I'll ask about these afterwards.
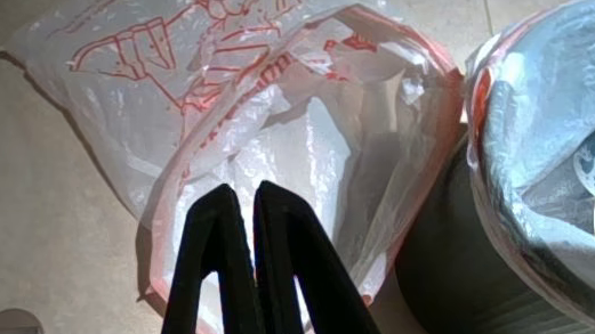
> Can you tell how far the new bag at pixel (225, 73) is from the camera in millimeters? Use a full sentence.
The camera depth at the new bag at pixel (225, 73) is 798 millimetres.
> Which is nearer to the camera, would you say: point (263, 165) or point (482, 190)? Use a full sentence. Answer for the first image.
Point (263, 165) and point (482, 190) differ in depth, and the closer of them is point (482, 190).
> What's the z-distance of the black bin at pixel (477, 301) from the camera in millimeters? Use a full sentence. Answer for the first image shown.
The distance from the camera to the black bin at pixel (477, 301) is 655 millimetres.
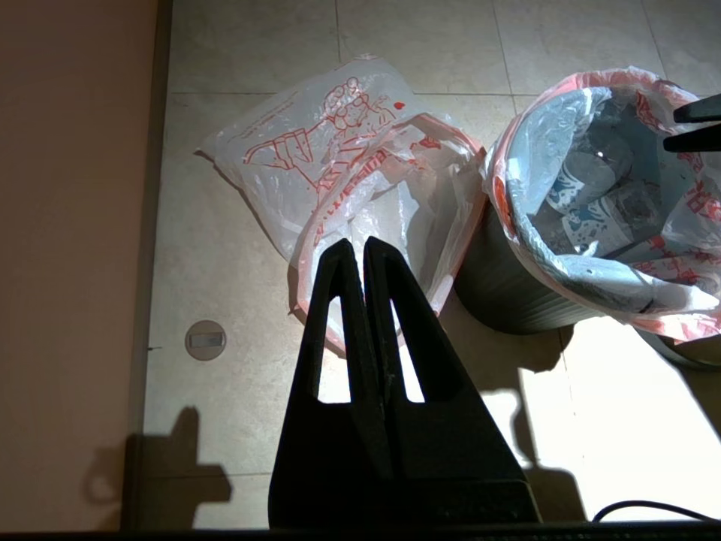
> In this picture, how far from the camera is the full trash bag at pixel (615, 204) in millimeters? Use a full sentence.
From the viewpoint of this photo, the full trash bag at pixel (615, 204) is 642 millimetres away.
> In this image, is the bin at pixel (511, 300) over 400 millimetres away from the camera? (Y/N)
Y.
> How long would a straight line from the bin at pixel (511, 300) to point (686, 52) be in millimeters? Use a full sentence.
Going straight from the bin at pixel (511, 300) to point (686, 52) covers 895 millimetres.
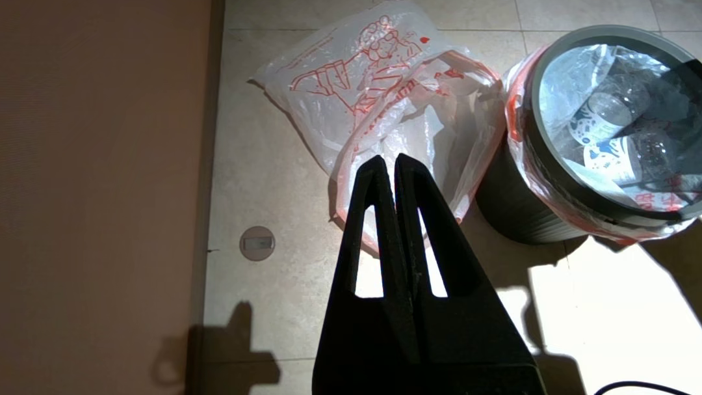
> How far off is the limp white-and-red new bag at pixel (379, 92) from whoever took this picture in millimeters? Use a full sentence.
Relative to the camera, the limp white-and-red new bag at pixel (379, 92) sits at a depth of 775 millimetres.
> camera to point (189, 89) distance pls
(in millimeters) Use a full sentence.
The camera is separated from point (189, 89) by 675 millimetres.
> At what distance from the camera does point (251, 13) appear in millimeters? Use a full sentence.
The image puts point (251, 13) at a depth of 936 millimetres.
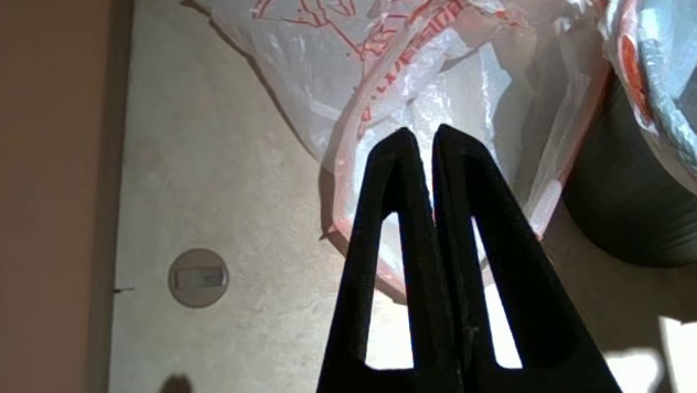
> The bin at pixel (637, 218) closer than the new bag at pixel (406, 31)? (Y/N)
Y.
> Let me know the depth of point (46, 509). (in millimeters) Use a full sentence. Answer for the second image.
The image puts point (46, 509) at a depth of 415 millimetres.
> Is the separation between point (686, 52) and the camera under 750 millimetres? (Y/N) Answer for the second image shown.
N.
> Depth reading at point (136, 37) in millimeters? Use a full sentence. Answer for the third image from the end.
The distance from the camera to point (136, 37) comes out to 718 millimetres.
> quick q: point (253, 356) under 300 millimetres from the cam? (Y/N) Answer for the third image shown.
N.
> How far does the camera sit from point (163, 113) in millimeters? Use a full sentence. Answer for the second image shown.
Point (163, 113) lies at roughly 866 millimetres from the camera.
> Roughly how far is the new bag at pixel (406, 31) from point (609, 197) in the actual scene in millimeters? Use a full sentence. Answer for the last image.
Measured in 3D, the distance from the new bag at pixel (406, 31) to point (609, 197) is 270 millimetres.
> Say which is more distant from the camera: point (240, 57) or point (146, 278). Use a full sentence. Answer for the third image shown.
Out of point (240, 57) and point (146, 278), the one further from the camera is point (240, 57).
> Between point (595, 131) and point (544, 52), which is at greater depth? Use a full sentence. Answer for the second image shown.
Looking at point (595, 131) and point (544, 52), the one further back is point (544, 52).
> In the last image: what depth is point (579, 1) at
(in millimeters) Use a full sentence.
The distance from the camera to point (579, 1) comes out to 639 millimetres.
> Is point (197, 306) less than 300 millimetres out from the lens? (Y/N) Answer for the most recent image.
N.
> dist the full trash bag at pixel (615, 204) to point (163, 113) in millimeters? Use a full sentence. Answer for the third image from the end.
The full trash bag at pixel (615, 204) and point (163, 113) are 729 millimetres apart.
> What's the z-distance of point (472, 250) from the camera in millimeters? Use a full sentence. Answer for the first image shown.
As far as I can tell, point (472, 250) is 618 millimetres from the camera.
